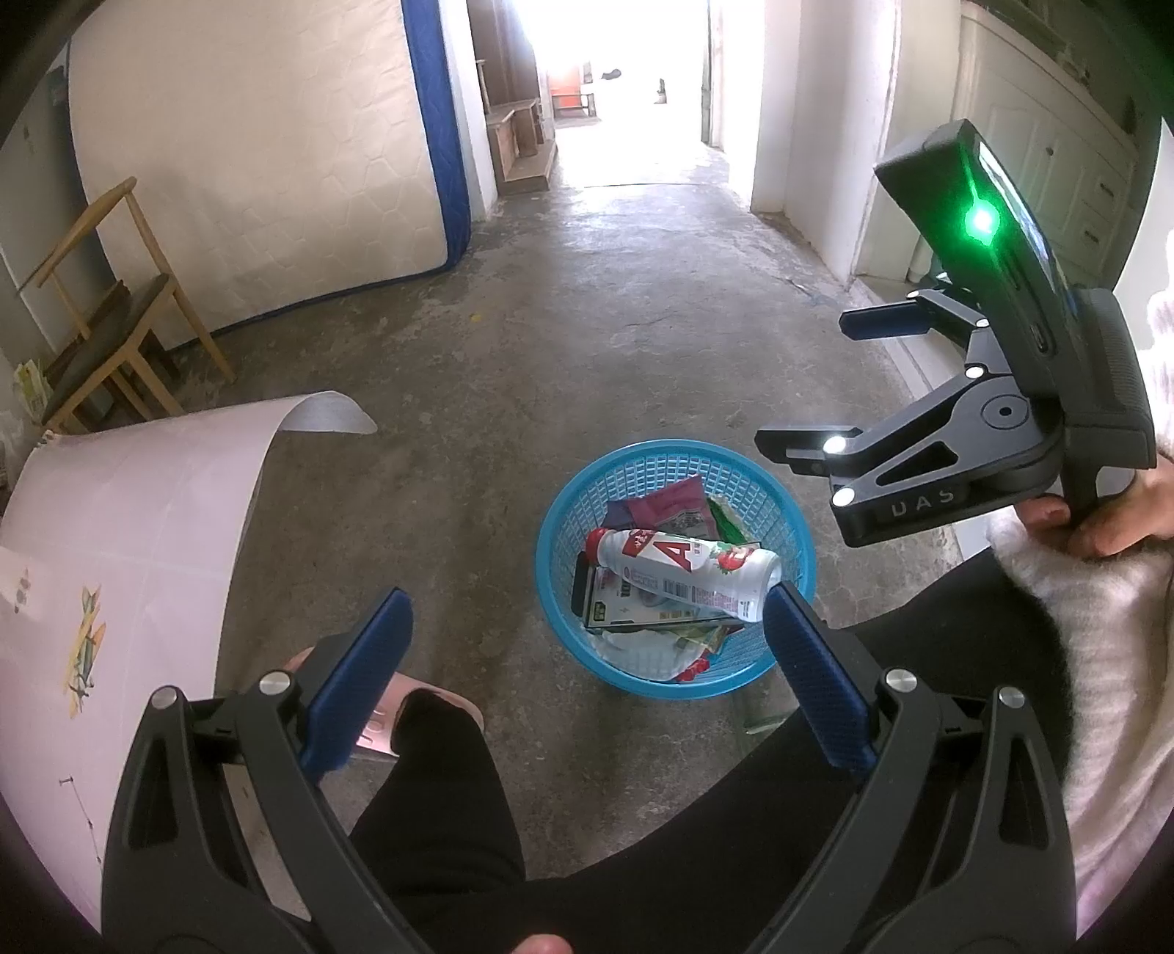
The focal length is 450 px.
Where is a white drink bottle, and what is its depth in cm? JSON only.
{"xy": [727, 577], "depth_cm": 36.0}
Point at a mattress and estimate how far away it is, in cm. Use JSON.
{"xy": [291, 147], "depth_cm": 74.8}
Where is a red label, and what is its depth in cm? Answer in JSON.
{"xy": [679, 551], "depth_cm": 39.9}
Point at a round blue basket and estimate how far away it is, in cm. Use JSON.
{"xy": [642, 468], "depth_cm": 47.3}
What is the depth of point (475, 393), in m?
0.835
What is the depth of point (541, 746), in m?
0.480
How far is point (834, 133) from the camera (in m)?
0.800
